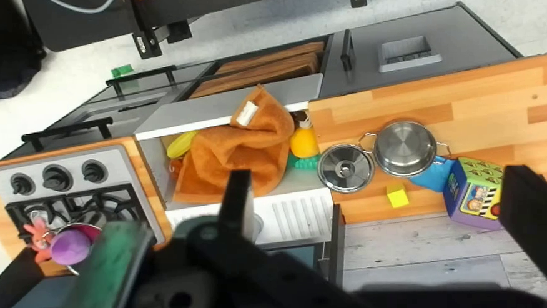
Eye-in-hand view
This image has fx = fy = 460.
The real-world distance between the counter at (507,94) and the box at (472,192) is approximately 162 mm.
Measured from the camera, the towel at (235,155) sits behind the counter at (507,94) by 156 mm.
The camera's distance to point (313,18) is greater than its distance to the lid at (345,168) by 489 mm.
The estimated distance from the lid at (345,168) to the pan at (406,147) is 109 mm.
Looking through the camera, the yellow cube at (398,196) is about 758 mm away.
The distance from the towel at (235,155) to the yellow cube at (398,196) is 295 mm.
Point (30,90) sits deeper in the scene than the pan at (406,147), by 779 mm.
